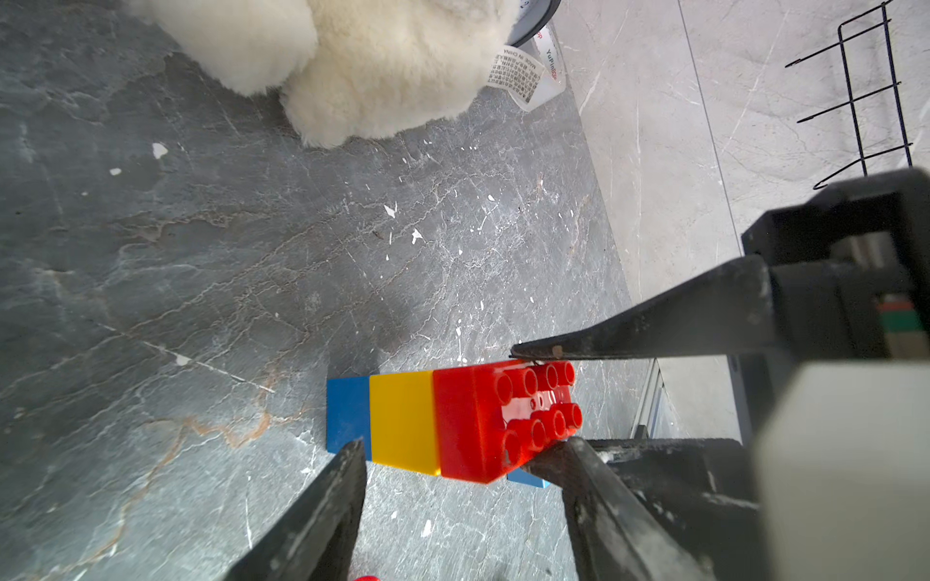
Input: Should the TCP slide left or right to align with the blue brick located at 347,392?
Output: left
Input: Along the approach axis only, how far from the fingertips to the blue brick located at 347,392? Report lengths in mm.
Output: approximately 50 mm
Input: What's the approach distance from the fingertips to the yellow brick located at 405,444? Report lengths in mm.
Output: approximately 18 mm
Input: hand lined up w/ the yellow brick located at 405,444 to within 10 mm?
Output: no
